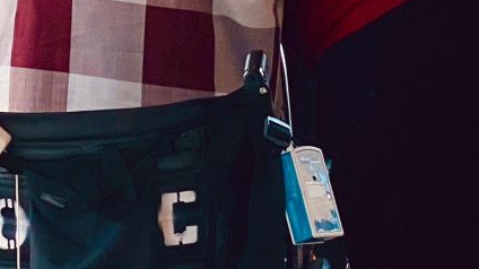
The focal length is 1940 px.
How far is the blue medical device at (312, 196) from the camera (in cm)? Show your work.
Endpoints: (294, 145), (318, 244)
True size ≈ 15.5 cm
Size in pixels = sqrt((318 - 294)^2 + (244 - 145)^2) = 102 px
Depth = focal length * true size / size in pixels = 1940 * 15.5 / 102 = 294.8 cm
